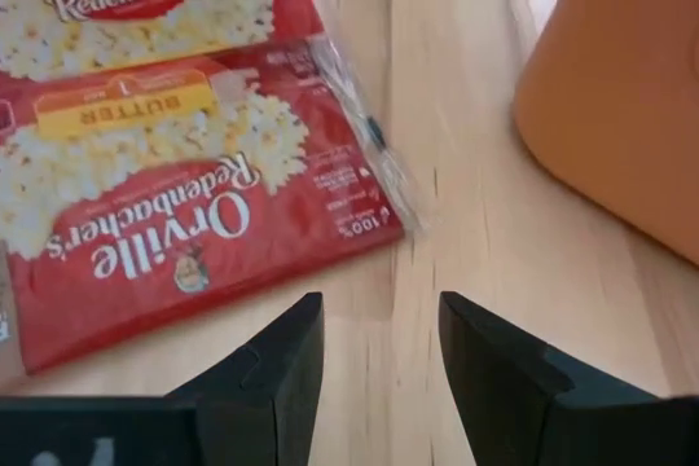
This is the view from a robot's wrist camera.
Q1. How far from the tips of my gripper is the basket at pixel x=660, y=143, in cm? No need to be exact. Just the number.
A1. 12

